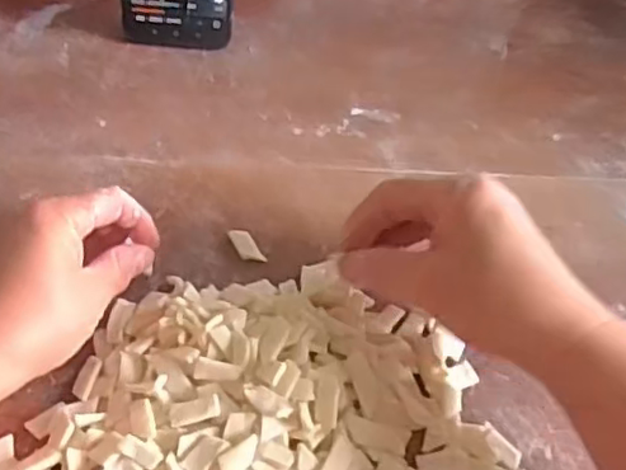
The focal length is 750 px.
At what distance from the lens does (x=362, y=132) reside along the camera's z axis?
0.500 meters

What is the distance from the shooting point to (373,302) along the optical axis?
0.414 meters

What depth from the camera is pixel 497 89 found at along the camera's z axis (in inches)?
21.17

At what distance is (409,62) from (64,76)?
24.7 centimetres

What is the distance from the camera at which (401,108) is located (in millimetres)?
518

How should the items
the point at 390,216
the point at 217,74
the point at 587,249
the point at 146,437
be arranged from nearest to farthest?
the point at 146,437, the point at 390,216, the point at 587,249, the point at 217,74

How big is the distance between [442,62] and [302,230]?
0.187 m

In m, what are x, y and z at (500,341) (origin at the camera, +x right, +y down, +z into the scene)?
(0.075, 0.043, 0.325)

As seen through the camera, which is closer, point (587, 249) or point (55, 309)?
point (55, 309)

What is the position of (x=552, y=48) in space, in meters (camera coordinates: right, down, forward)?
(0.171, -0.136, 0.572)

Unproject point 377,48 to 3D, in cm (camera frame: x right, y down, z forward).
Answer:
(4.6, -13.6, 55.5)

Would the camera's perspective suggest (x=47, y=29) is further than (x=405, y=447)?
Yes

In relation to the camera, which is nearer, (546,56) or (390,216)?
(390,216)

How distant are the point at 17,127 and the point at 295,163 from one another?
0.188 metres

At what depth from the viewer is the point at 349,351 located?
1.239ft

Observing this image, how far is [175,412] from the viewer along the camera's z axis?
1.129 feet

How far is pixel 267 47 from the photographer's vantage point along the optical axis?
54.9 cm

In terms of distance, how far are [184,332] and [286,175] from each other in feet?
0.464

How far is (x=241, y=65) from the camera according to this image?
53.5cm

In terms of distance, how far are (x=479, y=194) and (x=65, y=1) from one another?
15.40 inches

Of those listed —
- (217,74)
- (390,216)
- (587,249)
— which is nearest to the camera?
(390,216)

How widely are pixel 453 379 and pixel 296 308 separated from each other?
0.282 ft

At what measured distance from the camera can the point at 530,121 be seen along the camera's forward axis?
20.62 inches
